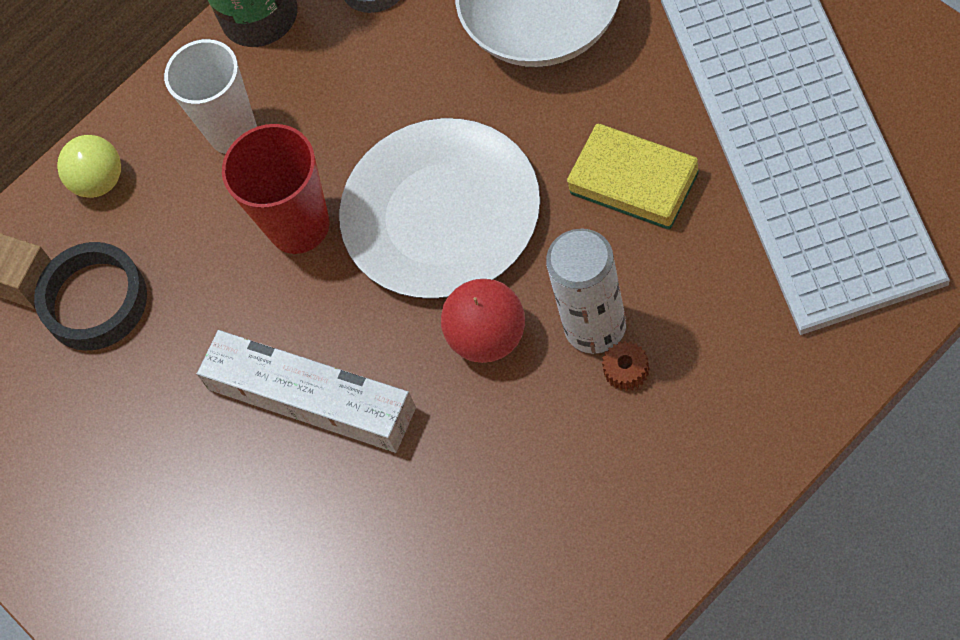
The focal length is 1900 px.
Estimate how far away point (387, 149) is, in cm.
170.7
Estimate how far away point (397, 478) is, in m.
1.588
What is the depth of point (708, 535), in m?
1.527
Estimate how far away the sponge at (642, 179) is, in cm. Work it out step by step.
Actual span ≈ 10.1 cm
Edges: (579, 156), (687, 195)
Span in pixels = √((687 − 579)² + (195 − 156)²) = 115 px
Depth = focal length × actual span / span in pixels = 1900 × 10.1 / 115 = 166.9 cm
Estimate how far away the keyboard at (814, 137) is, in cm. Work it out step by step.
Actual span ≈ 13.0 cm
Edges: (733, 172), (871, 114)
Span in pixels = √((871 − 733)² + (172 − 114)²) = 150 px
Depth = focal length × actual span / span in pixels = 1900 × 13.0 / 150 = 164.7 cm
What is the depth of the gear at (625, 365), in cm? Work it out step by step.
Actual span ≈ 3.8 cm
Edges: (603, 369), (648, 362)
Span in pixels = √((648 − 603)² + (369 − 362)²) = 46 px
Depth = focal length × actual span / span in pixels = 1900 × 3.8 / 46 = 157.0 cm
